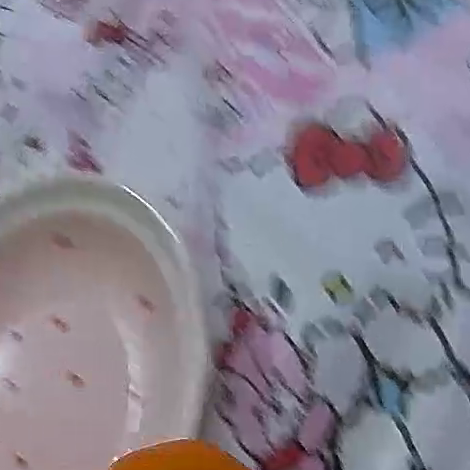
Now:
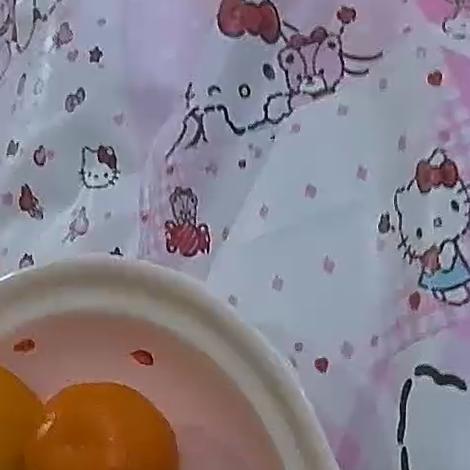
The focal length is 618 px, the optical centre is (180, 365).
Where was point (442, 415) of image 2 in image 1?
[236, 187]
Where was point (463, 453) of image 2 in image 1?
[251, 200]
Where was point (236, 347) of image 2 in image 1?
[117, 200]
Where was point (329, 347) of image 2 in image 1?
[176, 191]
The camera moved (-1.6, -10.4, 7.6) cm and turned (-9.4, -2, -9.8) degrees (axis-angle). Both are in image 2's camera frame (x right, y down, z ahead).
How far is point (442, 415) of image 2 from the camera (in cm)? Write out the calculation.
Same point in image 1: (236, 187)
Lens distortion: too large to triangulate
Depth by eye ≈ 12.6 cm
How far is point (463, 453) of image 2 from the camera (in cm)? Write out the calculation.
Same point in image 1: (251, 200)
Lens distortion: too large to triangulate
Depth by eye ≈ 12.1 cm
